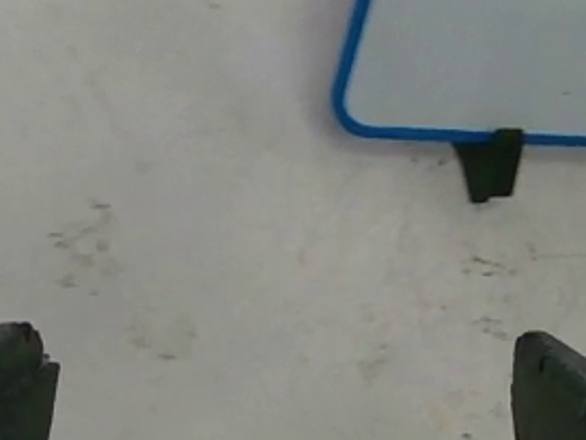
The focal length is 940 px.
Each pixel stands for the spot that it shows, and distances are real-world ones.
Operator: what is distance between the spot at pixel [434, 182] and the spot at pixel [498, 83]
Reply in plain English.
Robot: The vector from the spot at pixel [434, 182] to the spot at pixel [498, 83] has a length of 55mm.
Operator: Find the distance between the spot at pixel [498, 83] and the camera. Reply in plain English.
Robot: Looking through the camera, the spot at pixel [498, 83] is about 402mm away.
Operator: What is the depth value of the spot at pixel [337, 7]? Reply in plain English.
Robot: Looking through the camera, the spot at pixel [337, 7] is about 443mm away.
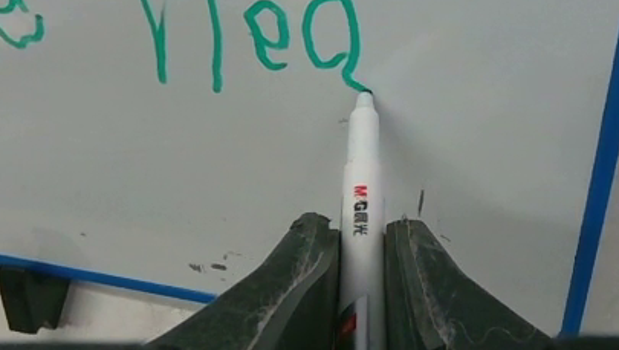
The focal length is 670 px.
Operator: what is distance between the spot at pixel [98, 291] and the spot at pixel [16, 318]
Reply in plain English.
Robot: The vector from the spot at pixel [98, 291] to the spot at pixel [16, 318] has a length of 35mm.
Operator: Find the distance between the spot at pixel [16, 318] and the camera. Reply in plain English.
Robot: Looking through the camera, the spot at pixel [16, 318] is about 286mm away.
Operator: What is the depth value of the spot at pixel [567, 272]? Reply in plain English.
Robot: Looking through the camera, the spot at pixel [567, 272] is about 203mm away.
